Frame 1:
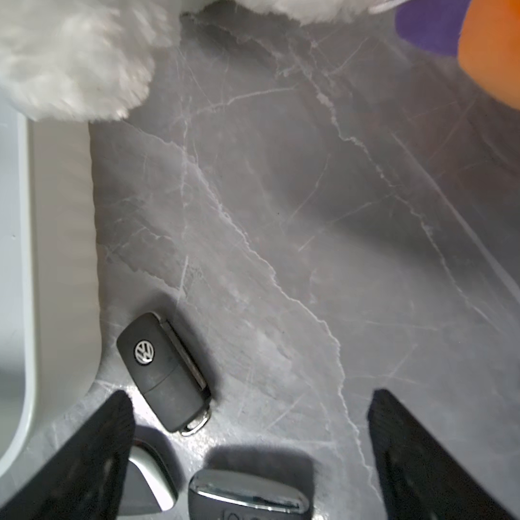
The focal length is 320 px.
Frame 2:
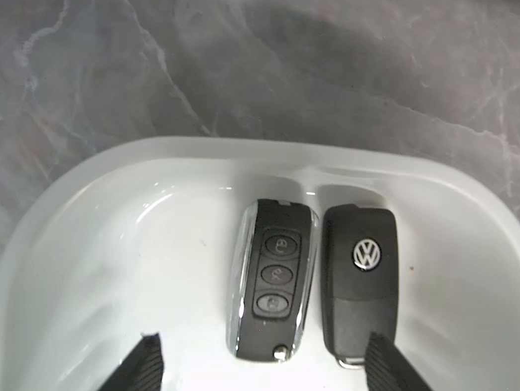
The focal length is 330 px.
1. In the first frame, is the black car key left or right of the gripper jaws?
left
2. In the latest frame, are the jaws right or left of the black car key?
left
